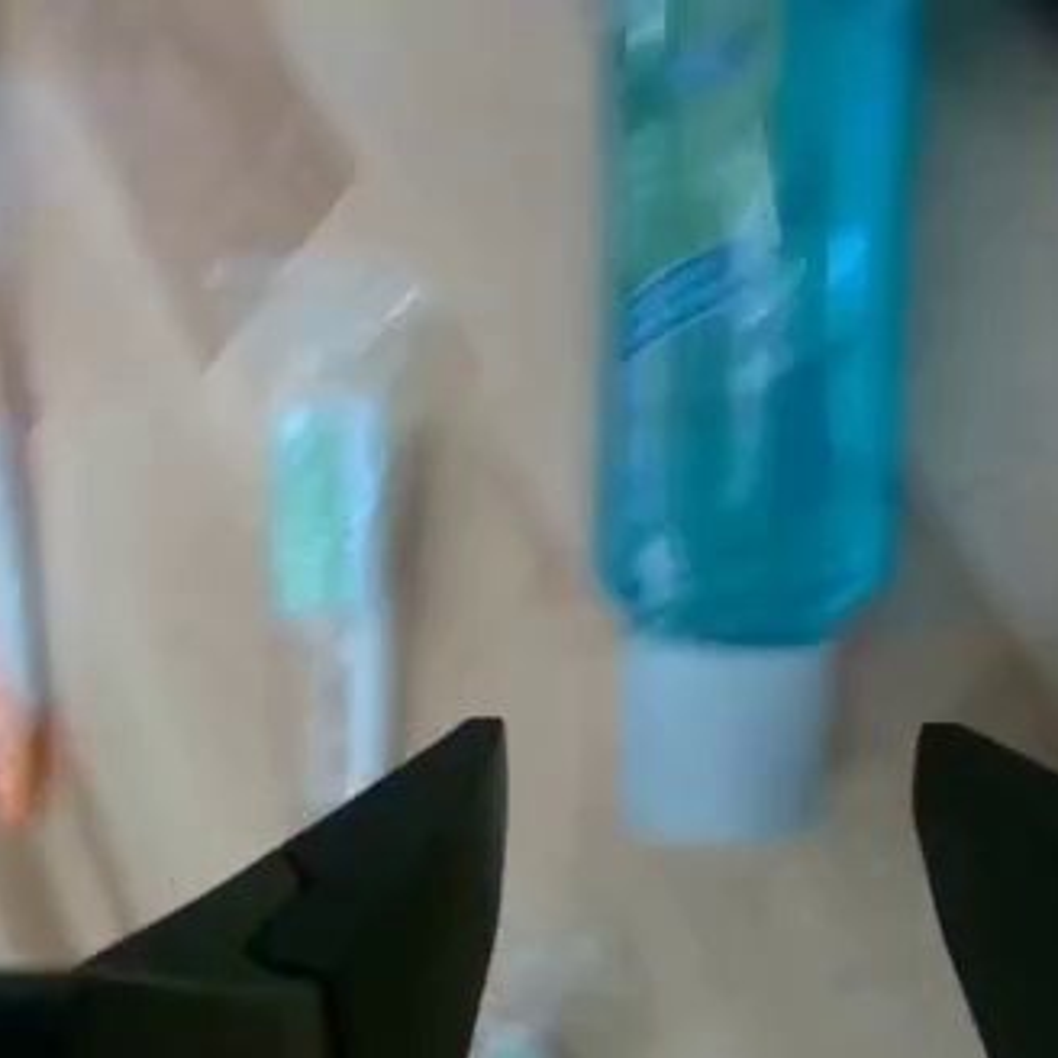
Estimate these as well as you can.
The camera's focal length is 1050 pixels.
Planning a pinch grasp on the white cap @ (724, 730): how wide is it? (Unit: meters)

0.020 m.

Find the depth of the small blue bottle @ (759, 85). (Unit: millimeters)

88 mm.

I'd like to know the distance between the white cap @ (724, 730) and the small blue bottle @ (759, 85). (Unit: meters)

0.058 m.

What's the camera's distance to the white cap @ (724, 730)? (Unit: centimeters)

10.2 cm.

